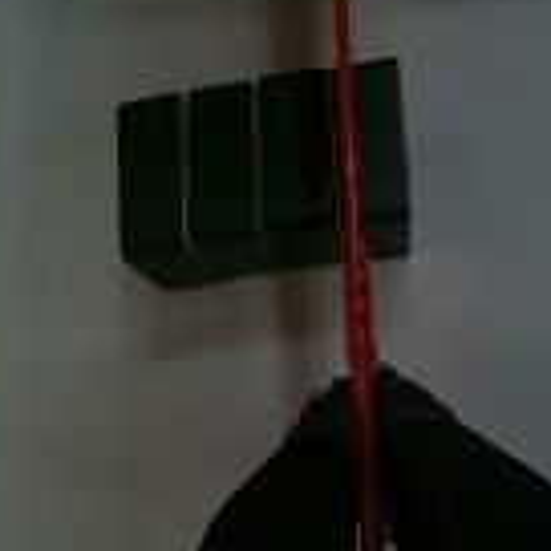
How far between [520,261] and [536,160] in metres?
0.025

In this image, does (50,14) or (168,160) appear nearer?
(168,160)

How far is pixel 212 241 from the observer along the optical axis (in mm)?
175

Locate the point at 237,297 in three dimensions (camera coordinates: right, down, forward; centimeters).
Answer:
(-1.2, 0.6, 20.5)

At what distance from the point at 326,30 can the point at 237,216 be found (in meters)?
0.069

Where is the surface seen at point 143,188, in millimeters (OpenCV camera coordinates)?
(-36, -18, 181)

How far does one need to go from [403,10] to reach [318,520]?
160 mm

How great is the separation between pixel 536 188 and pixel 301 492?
0.135 m

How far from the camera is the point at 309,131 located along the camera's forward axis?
174mm

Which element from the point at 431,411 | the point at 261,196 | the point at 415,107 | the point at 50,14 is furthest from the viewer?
the point at 50,14

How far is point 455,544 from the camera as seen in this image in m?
0.075

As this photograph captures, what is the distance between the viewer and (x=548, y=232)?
7.43 inches

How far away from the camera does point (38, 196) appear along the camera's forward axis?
0.224m

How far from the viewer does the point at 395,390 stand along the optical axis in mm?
122

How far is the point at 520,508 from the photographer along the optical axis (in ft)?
0.262

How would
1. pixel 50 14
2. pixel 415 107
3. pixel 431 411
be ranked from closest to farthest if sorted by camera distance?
pixel 431 411
pixel 415 107
pixel 50 14

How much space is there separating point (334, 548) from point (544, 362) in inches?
5.06

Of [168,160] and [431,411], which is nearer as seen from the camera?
[431,411]

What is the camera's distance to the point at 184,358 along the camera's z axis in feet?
0.672

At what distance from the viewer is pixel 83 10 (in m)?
0.233

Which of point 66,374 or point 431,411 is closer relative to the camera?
point 431,411

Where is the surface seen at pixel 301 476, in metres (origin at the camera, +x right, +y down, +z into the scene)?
(0.004, 0.023, 0.095)

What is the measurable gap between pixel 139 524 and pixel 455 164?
0.427 feet
